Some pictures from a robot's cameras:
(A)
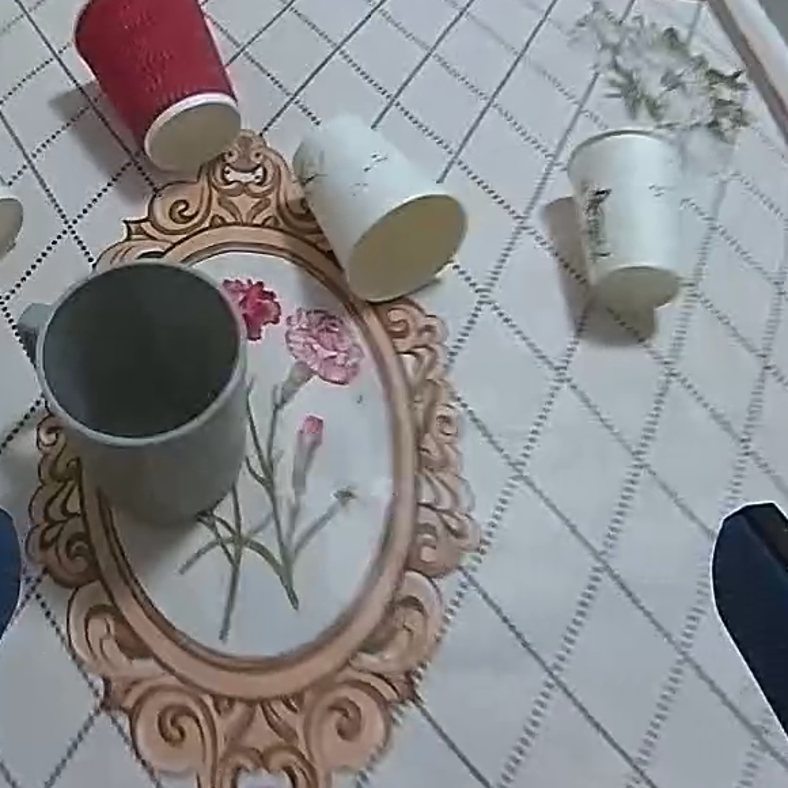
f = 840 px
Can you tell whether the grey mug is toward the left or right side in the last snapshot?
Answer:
left
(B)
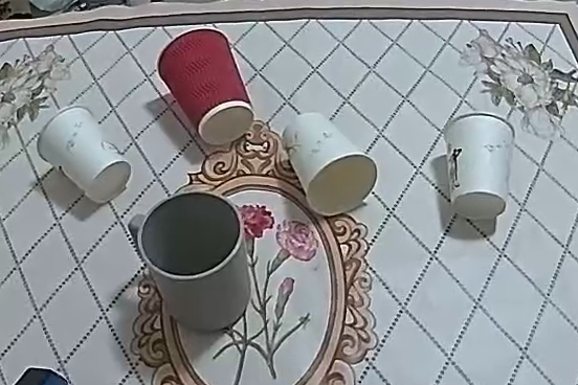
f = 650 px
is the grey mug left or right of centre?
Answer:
left
